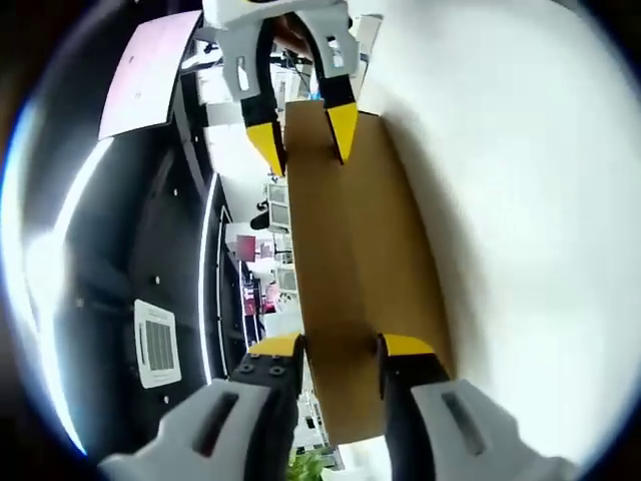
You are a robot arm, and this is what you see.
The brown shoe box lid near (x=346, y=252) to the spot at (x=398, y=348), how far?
0.07 meters
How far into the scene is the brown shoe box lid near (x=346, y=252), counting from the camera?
0.14 meters
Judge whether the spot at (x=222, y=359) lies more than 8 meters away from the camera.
No
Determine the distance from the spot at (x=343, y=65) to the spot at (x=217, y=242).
5.90 meters
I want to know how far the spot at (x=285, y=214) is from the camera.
3.18 meters
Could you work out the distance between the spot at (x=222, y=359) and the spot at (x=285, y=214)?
3.85 meters
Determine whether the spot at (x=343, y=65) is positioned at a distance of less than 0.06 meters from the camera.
No
